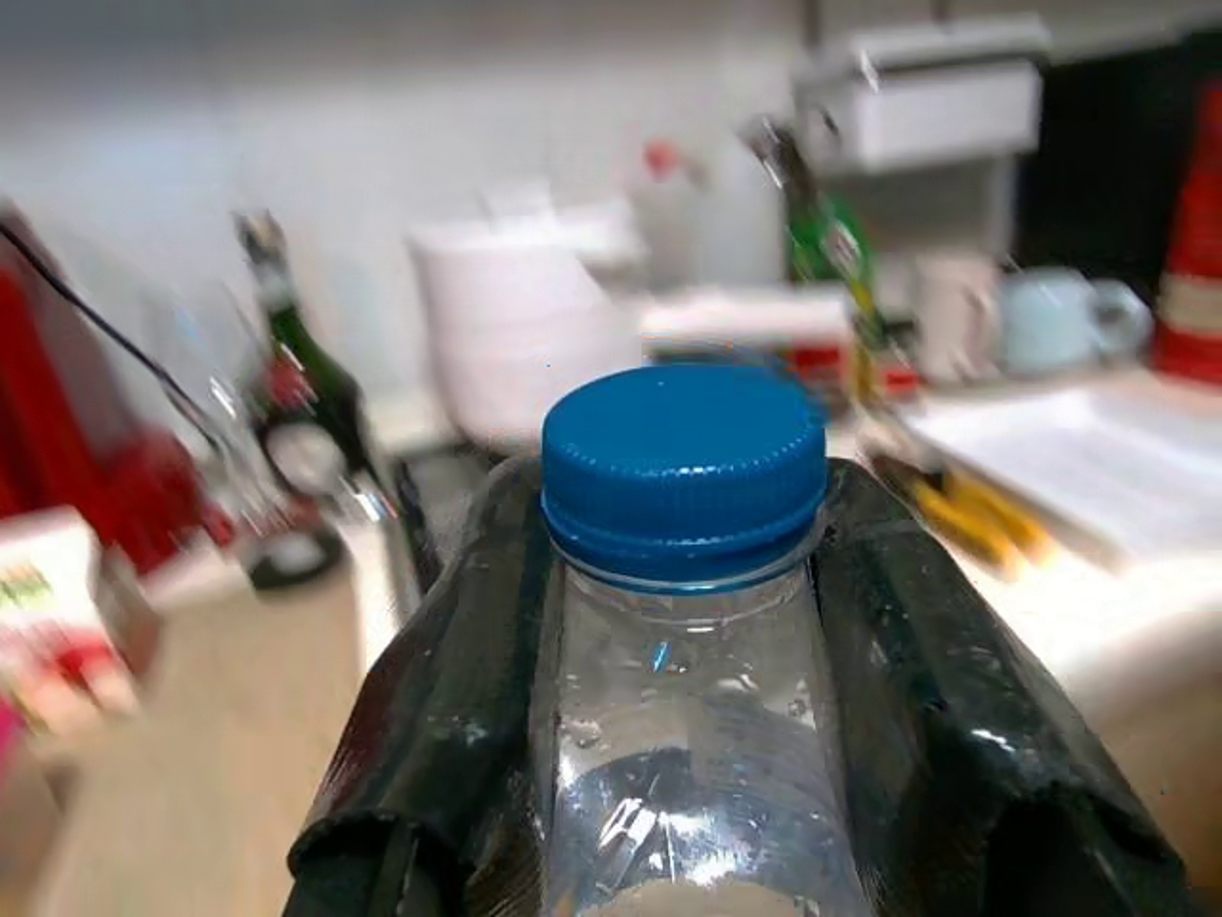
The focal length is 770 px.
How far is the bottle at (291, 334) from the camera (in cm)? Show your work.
Actual size ≈ 25.1 cm
Opposite edges: (268, 215), (323, 496)
Size in pixels = √((323 - 268)² + (496 - 215)²) = 286 px
Depth = focal length × actual size / size in pixels = 770 × 25.1 / 286 = 67.6 cm
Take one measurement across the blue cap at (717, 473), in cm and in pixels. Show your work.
Actual size ≈ 2.7 cm
Opposite edges: (545, 473), (825, 473)
Size in pixels = 825 - 545 = 280 px
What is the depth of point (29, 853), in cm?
32.0
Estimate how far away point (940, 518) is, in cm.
50.5
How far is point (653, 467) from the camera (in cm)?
6.8
